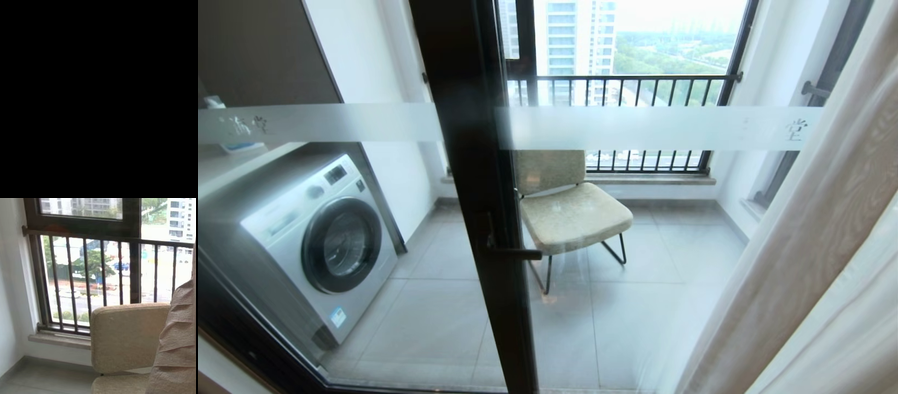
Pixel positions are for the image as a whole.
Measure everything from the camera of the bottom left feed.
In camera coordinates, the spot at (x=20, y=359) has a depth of 91.7 inches.
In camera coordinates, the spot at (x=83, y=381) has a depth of 85.1 inches.
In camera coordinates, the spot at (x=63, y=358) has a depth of 86.6 inches.
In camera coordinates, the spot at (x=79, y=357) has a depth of 84.3 inches.
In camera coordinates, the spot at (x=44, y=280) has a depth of 86.8 inches.
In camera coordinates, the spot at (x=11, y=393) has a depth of 85.1 inches.
